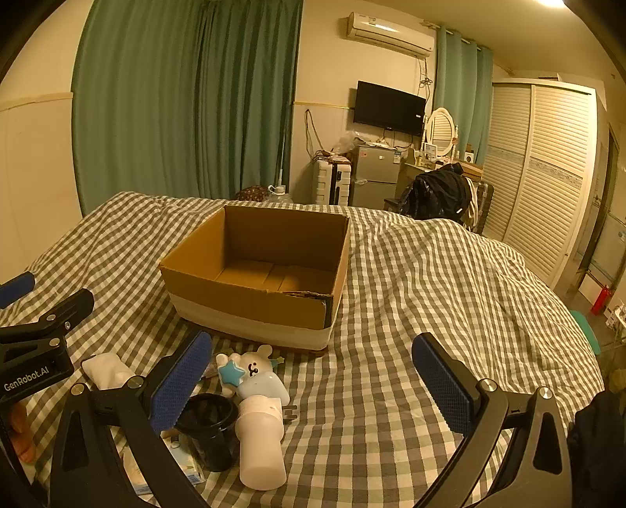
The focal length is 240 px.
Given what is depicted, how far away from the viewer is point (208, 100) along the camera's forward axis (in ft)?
5.695

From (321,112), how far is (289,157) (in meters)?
0.538

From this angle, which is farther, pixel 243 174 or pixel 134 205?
pixel 243 174

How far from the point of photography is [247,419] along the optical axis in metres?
0.158

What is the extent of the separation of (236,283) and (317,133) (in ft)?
6.751

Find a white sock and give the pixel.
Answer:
(107, 371)

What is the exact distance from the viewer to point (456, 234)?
0.417 meters

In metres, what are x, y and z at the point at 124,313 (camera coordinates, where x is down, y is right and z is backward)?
(0.078, -0.284, -0.275)

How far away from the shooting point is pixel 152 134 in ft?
3.589

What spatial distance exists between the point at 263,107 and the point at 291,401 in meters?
2.410

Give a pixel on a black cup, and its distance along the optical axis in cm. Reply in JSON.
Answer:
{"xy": [209, 426], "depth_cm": 14.5}

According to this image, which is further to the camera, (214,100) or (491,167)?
(491,167)

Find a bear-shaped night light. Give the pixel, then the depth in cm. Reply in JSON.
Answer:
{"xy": [258, 375], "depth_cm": 22.0}

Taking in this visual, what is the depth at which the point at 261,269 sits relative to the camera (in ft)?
1.389

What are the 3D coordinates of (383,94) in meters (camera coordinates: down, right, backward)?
(-1.578, 0.665, -1.797)

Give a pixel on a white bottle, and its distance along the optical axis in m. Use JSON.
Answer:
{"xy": [262, 445], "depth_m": 0.134}

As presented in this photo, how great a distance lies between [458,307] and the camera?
307 millimetres

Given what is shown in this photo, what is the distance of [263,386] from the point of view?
0.213 m

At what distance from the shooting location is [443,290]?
0.330 meters

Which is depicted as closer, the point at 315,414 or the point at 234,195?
the point at 315,414

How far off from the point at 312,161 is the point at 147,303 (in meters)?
2.119
